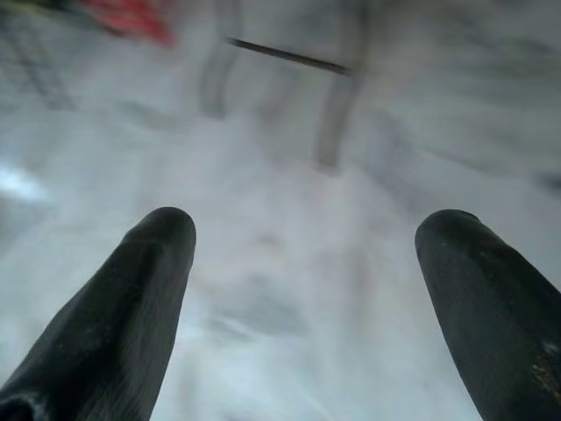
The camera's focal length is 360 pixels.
what depth is pixel column 474, row 333 at
(Unit: cm)
Answer:
Roughly 7 cm
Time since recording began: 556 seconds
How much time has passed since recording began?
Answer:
556 seconds
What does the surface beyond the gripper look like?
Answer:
It is a pale, whitish-grey surface with blurry, uneven patches.
distance camera the floor near column 280, row 175
(Unit: cm)
Answer:
Roughly 90 cm
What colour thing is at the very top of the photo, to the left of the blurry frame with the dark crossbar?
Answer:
A red thing
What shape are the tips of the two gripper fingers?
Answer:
Rounded
Length of the straight line joining the floor near column 280, row 175 and pixel column 536, row 93 (cm)?
Answer:
Roughly 59 cm
